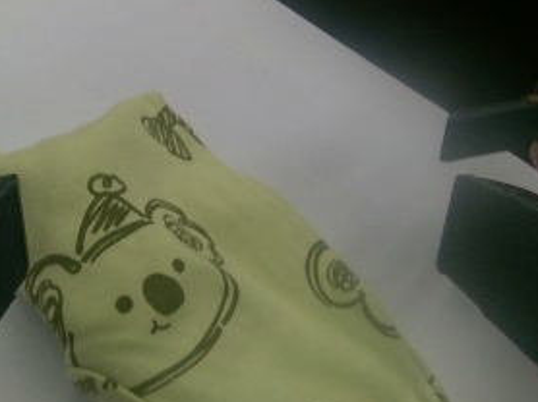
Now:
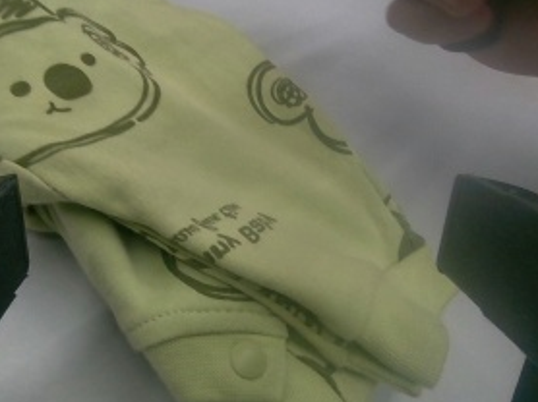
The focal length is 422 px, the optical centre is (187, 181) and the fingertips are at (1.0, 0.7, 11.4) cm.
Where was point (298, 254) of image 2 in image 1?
out of view
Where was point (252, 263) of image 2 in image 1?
out of view
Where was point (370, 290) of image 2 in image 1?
out of view
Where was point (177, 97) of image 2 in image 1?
[249, 288]
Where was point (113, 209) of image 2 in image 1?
out of view
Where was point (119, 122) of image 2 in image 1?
[210, 332]
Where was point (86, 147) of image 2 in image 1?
[190, 372]
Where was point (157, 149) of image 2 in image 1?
[244, 356]
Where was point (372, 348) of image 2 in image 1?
out of view
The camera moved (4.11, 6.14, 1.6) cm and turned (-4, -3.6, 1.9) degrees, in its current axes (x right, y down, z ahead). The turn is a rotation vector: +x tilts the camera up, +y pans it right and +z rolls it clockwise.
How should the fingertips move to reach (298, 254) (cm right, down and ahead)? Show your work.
In image 1: out of view, so can't triangulate
Depth by eye: about 12.7 cm
Right of the camera = (x - centre x) * depth / focal length = (298 - 187) * 12.7 / 422 = 3.3 cm
Down from the camera = (y - centre y) * depth / focal length = (254 - 181) * 12.7 / 422 = 2.2 cm
From the fingertips = (right, down, depth) - fingertips = (3.3, 2.2, 12.7) - (1.0, 0.7, 11.4) = (2.3, 1.5, 1.3) cm
Between the fingers? maybe
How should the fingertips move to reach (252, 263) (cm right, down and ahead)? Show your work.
In image 1: out of view, so can't triangulate
Depth by eye: about 11.6 cm
Right of the camera = (x - centre x) * depth / focal length = (252 - 187) * 11.6 / 422 = 1.8 cm
Down from the camera = (y - centre y) * depth / focal length = (263 - 181) * 11.6 / 422 = 2.3 cm
From the fingertips = (right, down, depth) - fingertips = (1.8, 2.3, 11.6) - (1.0, 0.7, 11.4) = (0.8, 1.6, 0.2) cm
Between the fingers? maybe
